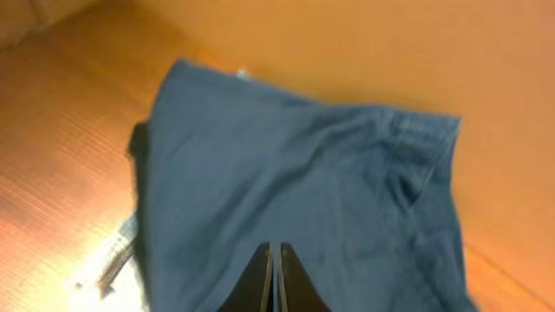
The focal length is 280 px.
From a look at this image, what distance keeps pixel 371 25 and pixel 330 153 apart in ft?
0.456

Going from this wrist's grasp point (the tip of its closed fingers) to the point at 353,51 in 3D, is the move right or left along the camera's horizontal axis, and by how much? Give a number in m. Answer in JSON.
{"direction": "right", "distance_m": 0.069}

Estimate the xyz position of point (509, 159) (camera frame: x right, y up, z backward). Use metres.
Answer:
(0.208, -0.003, -0.251)

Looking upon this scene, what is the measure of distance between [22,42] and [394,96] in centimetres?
40.0

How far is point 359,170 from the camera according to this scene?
322 millimetres

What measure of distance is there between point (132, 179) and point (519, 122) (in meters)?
0.348

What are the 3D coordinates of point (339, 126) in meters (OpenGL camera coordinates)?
(0.068, 0.033, -0.315)

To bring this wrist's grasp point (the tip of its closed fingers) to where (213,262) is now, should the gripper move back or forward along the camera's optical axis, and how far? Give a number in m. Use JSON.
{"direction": "forward", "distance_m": 0.158}

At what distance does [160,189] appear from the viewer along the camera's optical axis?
0.268m

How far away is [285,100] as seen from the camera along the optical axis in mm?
324

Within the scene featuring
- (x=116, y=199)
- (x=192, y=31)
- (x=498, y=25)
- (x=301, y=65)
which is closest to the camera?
(x=498, y=25)

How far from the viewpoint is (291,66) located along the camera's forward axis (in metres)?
0.311

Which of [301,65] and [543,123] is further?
[301,65]

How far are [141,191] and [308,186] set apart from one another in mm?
167

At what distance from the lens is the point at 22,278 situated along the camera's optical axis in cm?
22.7

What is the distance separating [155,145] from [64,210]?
0.322ft

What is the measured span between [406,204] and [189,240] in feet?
0.788

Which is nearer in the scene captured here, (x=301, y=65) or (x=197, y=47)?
(x=301, y=65)

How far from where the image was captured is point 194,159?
285mm

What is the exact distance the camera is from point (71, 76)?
30.8 cm

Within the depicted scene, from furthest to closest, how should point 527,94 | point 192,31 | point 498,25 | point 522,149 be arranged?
1. point 192,31
2. point 522,149
3. point 527,94
4. point 498,25

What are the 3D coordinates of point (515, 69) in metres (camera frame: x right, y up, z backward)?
(0.168, 0.061, -0.197)

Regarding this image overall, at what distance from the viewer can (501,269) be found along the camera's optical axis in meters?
0.373

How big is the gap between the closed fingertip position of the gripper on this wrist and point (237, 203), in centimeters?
18.6

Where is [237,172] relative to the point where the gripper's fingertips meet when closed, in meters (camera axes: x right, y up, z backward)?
(-0.041, 0.017, -0.193)

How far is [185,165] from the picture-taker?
28.1cm

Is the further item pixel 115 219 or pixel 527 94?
pixel 115 219
